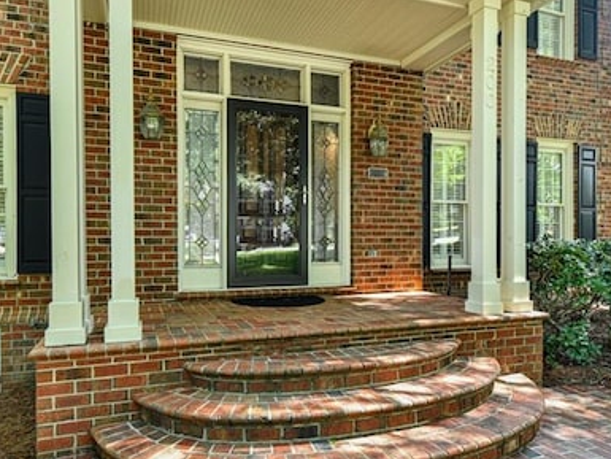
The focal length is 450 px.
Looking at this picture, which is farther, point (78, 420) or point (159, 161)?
point (159, 161)

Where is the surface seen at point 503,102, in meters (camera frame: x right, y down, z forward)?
(1.79, -1.15, 4.27)

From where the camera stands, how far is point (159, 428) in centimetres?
257

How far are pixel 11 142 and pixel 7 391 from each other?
2348 mm

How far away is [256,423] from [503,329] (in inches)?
98.1

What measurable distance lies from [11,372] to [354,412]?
338cm

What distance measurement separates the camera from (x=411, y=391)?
2.90 meters

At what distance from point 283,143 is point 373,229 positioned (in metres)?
1.48

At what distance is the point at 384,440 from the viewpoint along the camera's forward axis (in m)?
2.53

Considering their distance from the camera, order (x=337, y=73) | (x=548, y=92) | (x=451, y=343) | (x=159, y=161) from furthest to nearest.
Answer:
(x=548, y=92), (x=337, y=73), (x=159, y=161), (x=451, y=343)

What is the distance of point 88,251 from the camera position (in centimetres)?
416

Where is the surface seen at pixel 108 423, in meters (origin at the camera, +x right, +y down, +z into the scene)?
(-1.20, 1.18, 2.64)

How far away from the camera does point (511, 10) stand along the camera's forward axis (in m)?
4.15

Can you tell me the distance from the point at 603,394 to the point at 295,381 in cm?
288

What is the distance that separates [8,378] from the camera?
4.01 metres

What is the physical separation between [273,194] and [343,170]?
90 cm

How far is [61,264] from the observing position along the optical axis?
2.70 meters

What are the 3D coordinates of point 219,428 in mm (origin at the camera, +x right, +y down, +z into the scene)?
(-481, 1102, 2454)

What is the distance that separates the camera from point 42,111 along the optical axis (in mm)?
4130

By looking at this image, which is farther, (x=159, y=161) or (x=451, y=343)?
(x=159, y=161)

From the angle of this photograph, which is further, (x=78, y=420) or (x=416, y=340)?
(x=416, y=340)

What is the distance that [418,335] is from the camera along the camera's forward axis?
11.9 feet

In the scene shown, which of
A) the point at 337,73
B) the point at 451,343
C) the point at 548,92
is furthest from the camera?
the point at 548,92
